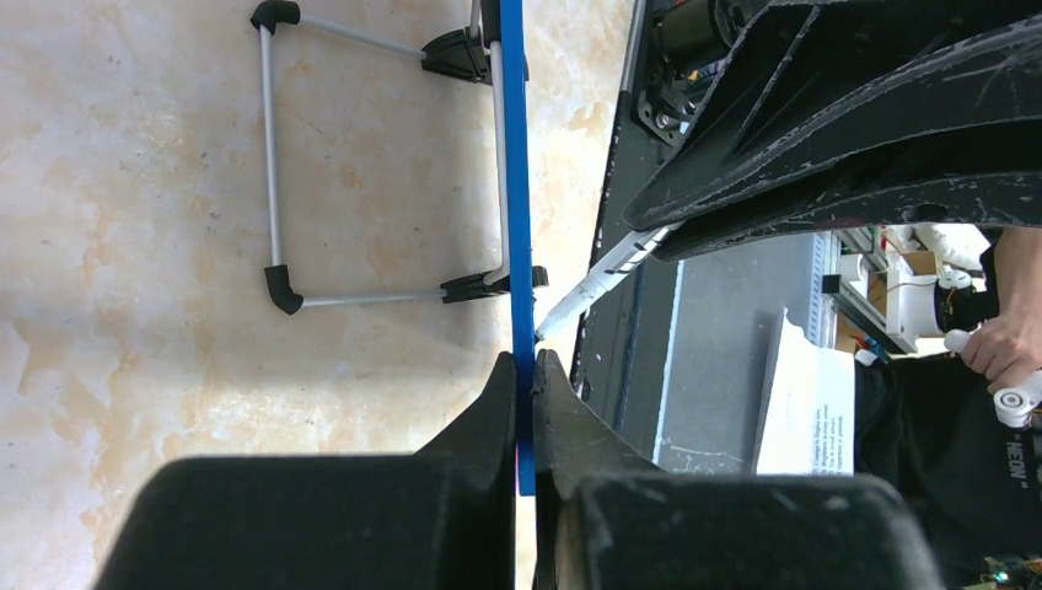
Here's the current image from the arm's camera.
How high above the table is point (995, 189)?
26.8 cm.
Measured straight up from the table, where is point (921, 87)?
25.9 cm.
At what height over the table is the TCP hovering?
17.1 cm.
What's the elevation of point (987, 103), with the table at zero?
26.9 cm.
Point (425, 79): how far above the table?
0.0 cm.
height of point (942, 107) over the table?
26.2 cm.
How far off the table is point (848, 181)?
23.9 cm.
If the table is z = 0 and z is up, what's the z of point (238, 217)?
0.0 cm.
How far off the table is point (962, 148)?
26.3 cm.
